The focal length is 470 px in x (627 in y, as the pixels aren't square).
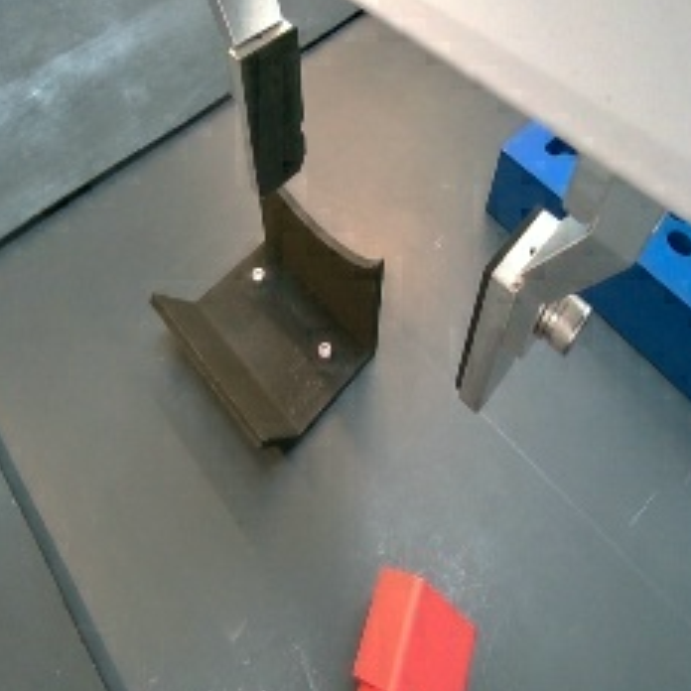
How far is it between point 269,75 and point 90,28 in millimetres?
358

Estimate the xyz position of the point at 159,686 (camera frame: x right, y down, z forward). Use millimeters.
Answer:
(-101, 139, 249)

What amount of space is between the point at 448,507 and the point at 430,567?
3.1cm

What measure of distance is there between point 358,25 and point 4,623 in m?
0.533

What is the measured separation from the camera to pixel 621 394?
13.02 inches

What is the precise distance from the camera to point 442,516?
291mm

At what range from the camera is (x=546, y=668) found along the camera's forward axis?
0.833ft

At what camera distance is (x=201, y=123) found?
0.461 meters

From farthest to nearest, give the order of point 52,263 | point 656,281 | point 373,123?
1. point 373,123
2. point 52,263
3. point 656,281

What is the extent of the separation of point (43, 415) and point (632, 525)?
15.54 inches

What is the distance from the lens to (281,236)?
1.160ft

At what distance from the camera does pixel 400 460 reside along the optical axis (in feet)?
1.009

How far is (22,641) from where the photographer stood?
23.2 cm

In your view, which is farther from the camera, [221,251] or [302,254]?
[221,251]

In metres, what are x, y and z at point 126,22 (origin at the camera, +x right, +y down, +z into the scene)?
(-0.201, -0.223, 0.426)

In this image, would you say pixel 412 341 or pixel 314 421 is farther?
pixel 412 341

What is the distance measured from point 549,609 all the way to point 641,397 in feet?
0.466

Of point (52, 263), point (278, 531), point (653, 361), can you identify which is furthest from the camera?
point (52, 263)

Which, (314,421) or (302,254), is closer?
(314,421)

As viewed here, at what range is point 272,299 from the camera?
0.356 m

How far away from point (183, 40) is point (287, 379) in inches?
11.65

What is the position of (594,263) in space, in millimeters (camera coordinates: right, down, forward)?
(51, -13, 95)

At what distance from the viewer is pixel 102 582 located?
0.892 ft
